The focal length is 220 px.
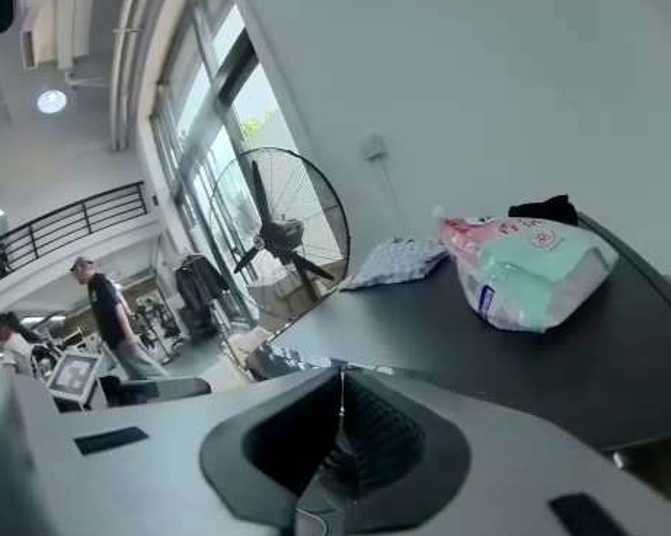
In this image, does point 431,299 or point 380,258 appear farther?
point 380,258

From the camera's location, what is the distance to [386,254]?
57.1cm

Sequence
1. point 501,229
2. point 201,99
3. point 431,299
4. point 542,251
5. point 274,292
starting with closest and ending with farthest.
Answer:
point 542,251 < point 501,229 < point 431,299 < point 274,292 < point 201,99

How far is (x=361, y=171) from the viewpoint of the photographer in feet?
3.005

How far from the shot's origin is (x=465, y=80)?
513mm

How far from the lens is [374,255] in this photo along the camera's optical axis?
617 millimetres

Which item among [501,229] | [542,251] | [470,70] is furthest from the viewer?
[470,70]

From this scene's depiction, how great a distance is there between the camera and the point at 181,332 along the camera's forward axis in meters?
3.872

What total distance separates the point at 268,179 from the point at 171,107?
365.5 centimetres

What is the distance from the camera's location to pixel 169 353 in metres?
3.583

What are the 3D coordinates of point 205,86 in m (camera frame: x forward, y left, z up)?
(1.810, 1.472, 1.996)

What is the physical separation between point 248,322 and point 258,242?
8.990 ft

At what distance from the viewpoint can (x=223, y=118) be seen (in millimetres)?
1776

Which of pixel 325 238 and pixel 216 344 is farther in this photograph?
pixel 216 344

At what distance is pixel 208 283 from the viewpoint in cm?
300.5

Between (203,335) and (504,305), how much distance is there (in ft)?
14.666

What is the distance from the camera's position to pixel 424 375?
7.59 inches

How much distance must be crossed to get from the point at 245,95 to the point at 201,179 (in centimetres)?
145.7

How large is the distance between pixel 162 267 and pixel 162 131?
261.7 centimetres

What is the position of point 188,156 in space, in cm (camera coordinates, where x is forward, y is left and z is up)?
(253.2, 206.1, 152.1)

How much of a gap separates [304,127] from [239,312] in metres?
3.075

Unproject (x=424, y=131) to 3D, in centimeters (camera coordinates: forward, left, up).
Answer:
(68.1, -32.2, 49.5)

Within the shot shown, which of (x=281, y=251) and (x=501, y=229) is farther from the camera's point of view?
(x=281, y=251)
